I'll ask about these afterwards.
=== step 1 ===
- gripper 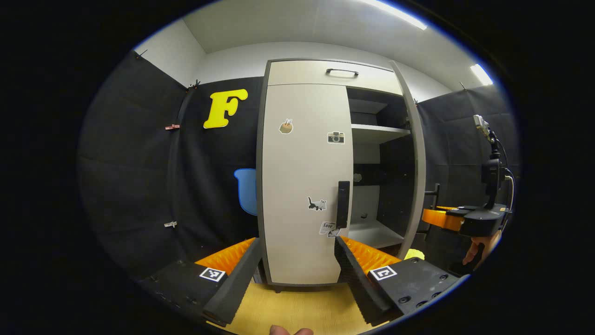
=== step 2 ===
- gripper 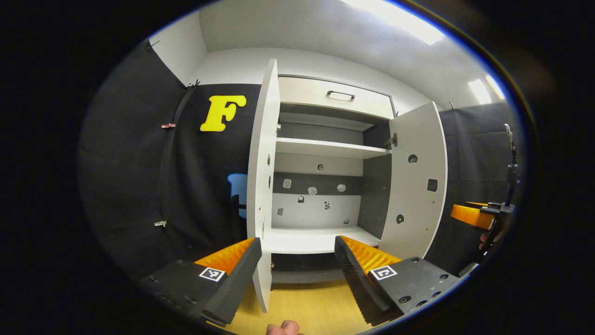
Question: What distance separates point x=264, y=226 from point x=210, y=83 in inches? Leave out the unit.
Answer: 49.8

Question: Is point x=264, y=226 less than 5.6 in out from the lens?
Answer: Nope

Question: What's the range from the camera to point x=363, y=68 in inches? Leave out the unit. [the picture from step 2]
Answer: 46.5

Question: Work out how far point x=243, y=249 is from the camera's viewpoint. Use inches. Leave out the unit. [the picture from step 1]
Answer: 4.6

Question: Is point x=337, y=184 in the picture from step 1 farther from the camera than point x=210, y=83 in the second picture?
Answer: Nope

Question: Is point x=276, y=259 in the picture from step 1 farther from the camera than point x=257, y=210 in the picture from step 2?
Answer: Yep

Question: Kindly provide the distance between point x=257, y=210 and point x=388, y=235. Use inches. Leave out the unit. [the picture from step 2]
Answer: 19.8

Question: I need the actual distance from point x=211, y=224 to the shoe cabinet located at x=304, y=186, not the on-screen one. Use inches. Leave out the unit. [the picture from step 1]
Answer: 30.4

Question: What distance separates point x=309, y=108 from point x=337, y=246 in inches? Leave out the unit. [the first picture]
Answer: 15.7

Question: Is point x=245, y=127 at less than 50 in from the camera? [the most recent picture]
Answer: Yep

